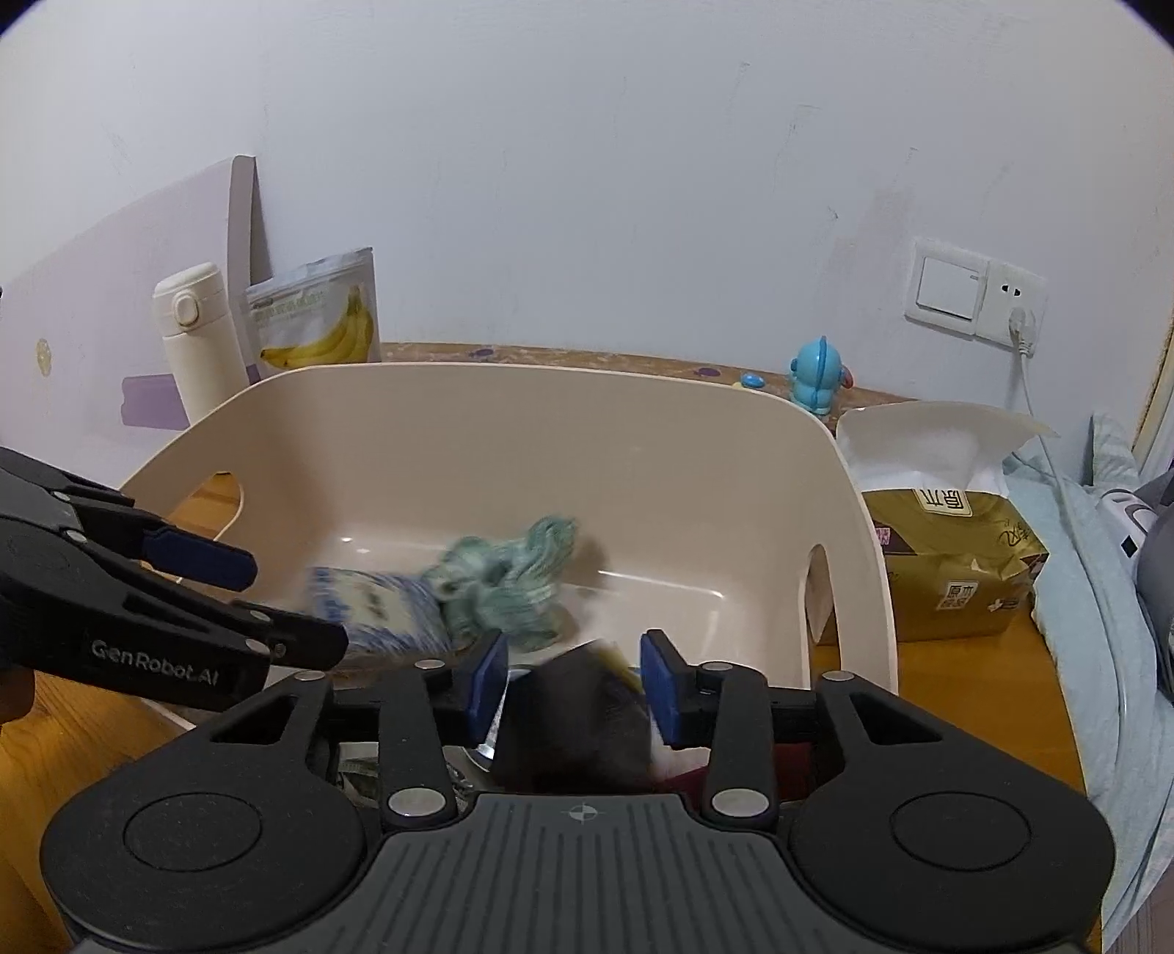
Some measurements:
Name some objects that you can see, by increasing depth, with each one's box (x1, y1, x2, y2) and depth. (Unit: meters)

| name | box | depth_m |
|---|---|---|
| blue and white packet | [309, 567, 454, 672] | 0.224 |
| green mesh cloth | [423, 516, 576, 651] | 0.253 |
| beige plastic bin | [125, 363, 897, 691] | 0.270 |
| white bottle | [152, 263, 249, 425] | 0.321 |
| banana snack bag | [243, 247, 380, 378] | 0.407 |
| white wall switch | [974, 261, 1046, 347] | 0.409 |
| white power plug | [1008, 306, 1038, 357] | 0.422 |
| white wall switch | [905, 238, 990, 336] | 0.438 |
| blue toy figurine | [791, 336, 853, 418] | 0.446 |

